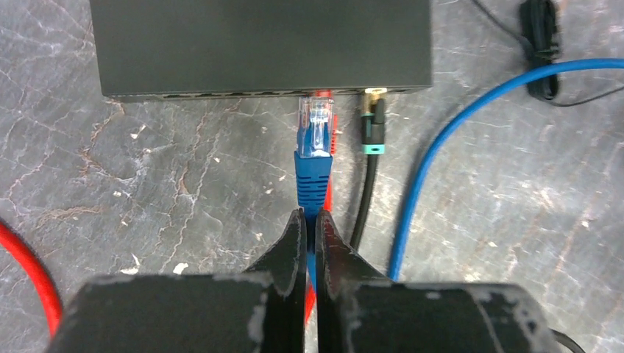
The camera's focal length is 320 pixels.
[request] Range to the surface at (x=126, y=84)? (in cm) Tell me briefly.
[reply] From the viewpoint of this photo, the surface at (x=126, y=84) is 13.8 cm away.
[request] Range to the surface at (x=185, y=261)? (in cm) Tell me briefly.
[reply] From the viewpoint of this photo, the surface at (x=185, y=261) is 17.5 cm away.
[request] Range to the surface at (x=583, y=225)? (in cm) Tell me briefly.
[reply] From the viewpoint of this photo, the surface at (x=583, y=225) is 23.1 cm away.
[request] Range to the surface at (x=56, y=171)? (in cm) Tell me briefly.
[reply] From the viewpoint of this photo, the surface at (x=56, y=171) is 15.8 cm away.
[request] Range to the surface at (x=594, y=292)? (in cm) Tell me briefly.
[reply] From the viewpoint of this photo, the surface at (x=594, y=292) is 23.9 cm away.
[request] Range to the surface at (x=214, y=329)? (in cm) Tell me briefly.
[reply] From the viewpoint of this photo, the surface at (x=214, y=329) is 3.1 cm away.
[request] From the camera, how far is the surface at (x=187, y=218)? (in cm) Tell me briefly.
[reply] The camera sees the surface at (x=187, y=218) at a depth of 17.3 cm.
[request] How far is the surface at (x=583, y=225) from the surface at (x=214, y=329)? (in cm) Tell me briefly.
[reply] Taking depth into account, the surface at (x=583, y=225) and the surface at (x=214, y=329) are 28.7 cm apart.
